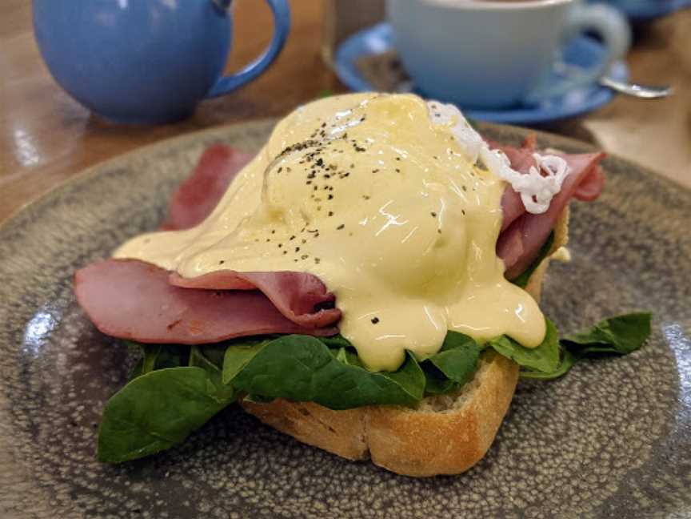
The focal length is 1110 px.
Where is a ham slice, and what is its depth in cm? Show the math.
Position in the image: (189, 310)
Endpoints: (77, 295), (336, 319)
Apparent size = √((336 − 77)² + (319 − 295)²) = 260 px
True size ≈ 7.8 cm
Depth = focal length × true size ÷ apparent size = 1110 × 7.8 ÷ 260 = 33.3 cm
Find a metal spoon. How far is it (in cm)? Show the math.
Position in the image: (637, 89)
Endpoints: (600, 83), (671, 93)
Apparent size = √((671 − 600)² + (93 − 83)²) = 72 px
True size ≈ 3.3 cm
Depth = focal length × true size ÷ apparent size = 1110 × 3.3 ÷ 72 = 50.9 cm
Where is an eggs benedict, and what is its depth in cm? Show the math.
Position in the image: (351, 286)
Endpoints: (107, 406), (599, 190)
Apparent size = √((599 − 107)² + (406 − 190)²) = 537 px
True size ≈ 15.8 cm
Depth = focal length × true size ÷ apparent size = 1110 × 15.8 ÷ 537 = 32.7 cm
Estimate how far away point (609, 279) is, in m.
0.390
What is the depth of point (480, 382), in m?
0.321
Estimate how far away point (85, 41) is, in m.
0.457
